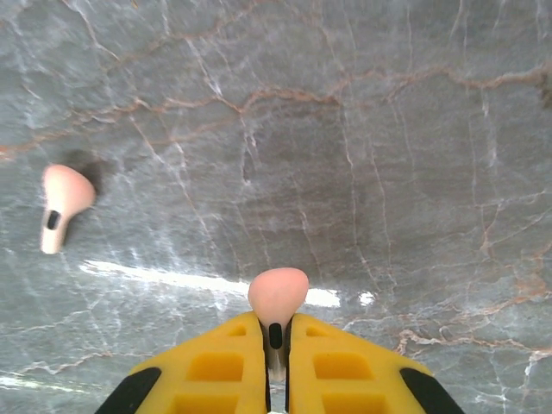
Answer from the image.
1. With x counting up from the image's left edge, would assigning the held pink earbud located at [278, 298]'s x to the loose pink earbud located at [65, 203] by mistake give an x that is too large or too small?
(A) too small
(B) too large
B
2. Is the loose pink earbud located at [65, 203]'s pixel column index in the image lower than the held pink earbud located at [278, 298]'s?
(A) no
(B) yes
B
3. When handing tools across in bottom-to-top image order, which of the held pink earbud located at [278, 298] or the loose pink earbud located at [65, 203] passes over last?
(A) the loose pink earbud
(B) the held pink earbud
A
